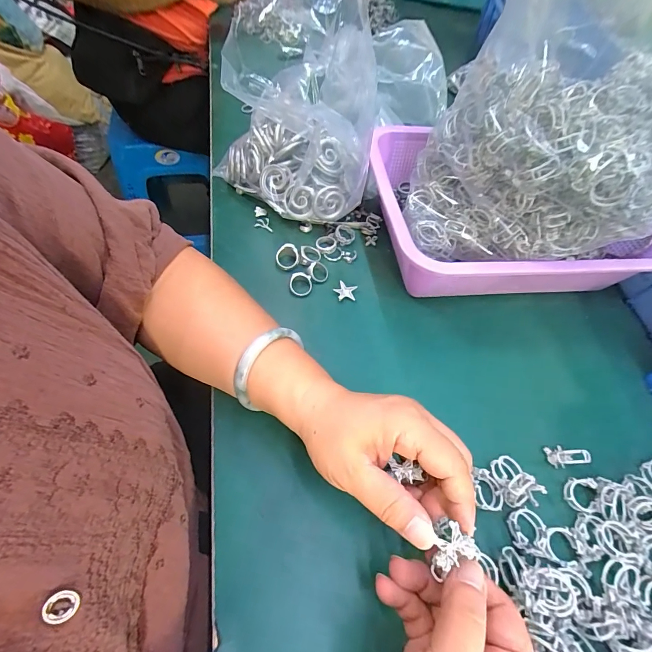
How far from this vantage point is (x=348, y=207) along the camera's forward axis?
1.324ft

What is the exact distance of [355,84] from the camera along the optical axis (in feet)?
1.642

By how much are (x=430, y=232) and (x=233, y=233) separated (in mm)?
215

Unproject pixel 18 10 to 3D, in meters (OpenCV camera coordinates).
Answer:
(-0.926, -0.951, 1.063)

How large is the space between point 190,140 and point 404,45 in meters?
0.486

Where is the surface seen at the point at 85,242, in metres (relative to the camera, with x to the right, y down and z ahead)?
(-0.151, -0.053, 0.222)

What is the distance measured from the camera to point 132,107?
75.1 cm

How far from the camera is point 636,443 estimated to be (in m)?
0.321

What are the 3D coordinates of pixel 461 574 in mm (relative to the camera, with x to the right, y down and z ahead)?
(71, 130, 185)

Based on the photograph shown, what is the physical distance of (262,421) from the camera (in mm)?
291

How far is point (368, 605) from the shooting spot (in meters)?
0.236

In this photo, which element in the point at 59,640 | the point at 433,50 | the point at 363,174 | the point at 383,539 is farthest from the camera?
the point at 433,50

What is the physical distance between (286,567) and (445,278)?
0.839ft

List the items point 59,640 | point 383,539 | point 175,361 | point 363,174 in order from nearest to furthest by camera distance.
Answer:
point 59,640
point 383,539
point 175,361
point 363,174

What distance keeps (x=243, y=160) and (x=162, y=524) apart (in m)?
0.355

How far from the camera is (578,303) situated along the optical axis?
409 millimetres

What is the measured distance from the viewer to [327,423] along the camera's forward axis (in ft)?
0.715

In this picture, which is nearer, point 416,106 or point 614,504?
point 614,504

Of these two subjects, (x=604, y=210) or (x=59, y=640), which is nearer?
(x=59, y=640)

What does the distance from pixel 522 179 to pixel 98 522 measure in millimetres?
346

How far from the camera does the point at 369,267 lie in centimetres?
40.0

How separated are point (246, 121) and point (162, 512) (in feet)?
1.749

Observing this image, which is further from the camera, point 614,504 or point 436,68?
point 436,68
